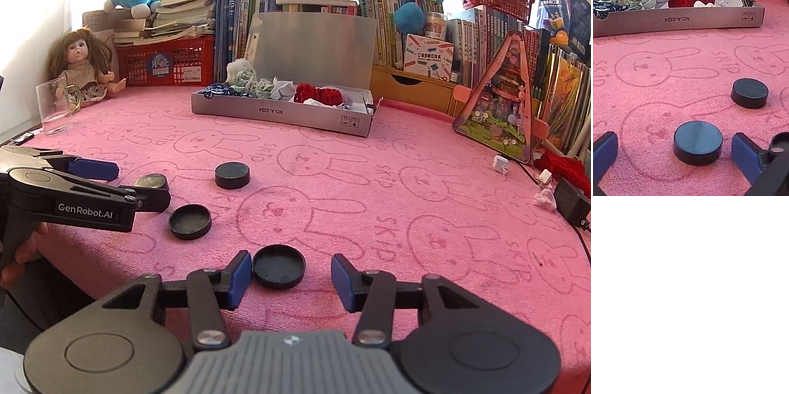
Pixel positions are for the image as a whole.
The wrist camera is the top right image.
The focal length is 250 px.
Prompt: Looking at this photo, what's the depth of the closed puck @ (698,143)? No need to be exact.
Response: 16 cm

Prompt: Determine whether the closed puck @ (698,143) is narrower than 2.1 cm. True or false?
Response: false

